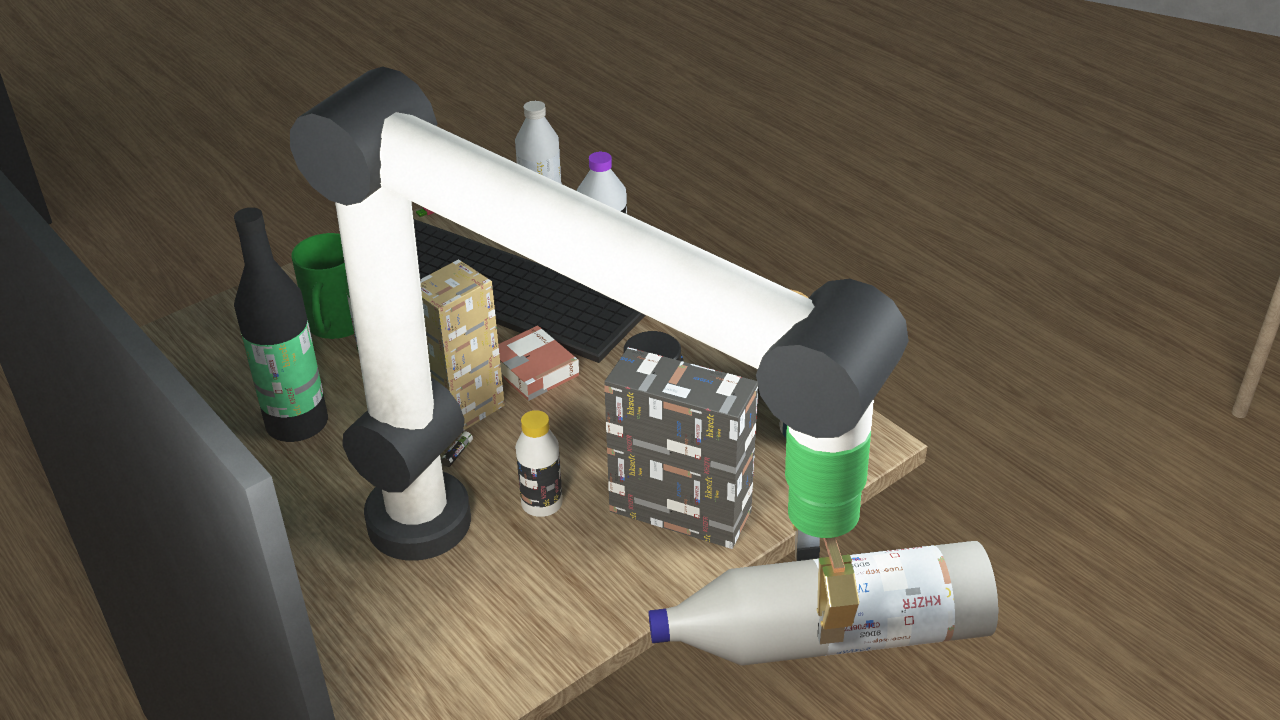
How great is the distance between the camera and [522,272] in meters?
1.868

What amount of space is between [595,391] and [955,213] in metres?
1.807

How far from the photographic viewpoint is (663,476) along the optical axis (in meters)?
1.468

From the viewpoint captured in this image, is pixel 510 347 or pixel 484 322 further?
pixel 510 347

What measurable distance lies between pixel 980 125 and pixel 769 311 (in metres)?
2.709

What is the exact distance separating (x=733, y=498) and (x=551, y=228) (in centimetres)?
45.2

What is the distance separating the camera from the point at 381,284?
50.00 inches

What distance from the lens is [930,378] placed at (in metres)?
2.801

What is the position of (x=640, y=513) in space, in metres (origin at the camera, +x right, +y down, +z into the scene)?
(0.001, 0.171, 1.520)

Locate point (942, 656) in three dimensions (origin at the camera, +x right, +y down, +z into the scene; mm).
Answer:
(502, 492, 2258)

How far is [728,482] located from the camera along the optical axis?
1.432 meters

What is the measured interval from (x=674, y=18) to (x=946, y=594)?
3132 mm

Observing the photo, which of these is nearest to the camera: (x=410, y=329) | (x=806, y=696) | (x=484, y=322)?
(x=410, y=329)

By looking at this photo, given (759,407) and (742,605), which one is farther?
(759,407)

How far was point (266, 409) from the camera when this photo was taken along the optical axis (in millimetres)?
1613

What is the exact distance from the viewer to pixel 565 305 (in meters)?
1.814

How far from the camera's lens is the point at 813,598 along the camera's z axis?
1215 mm
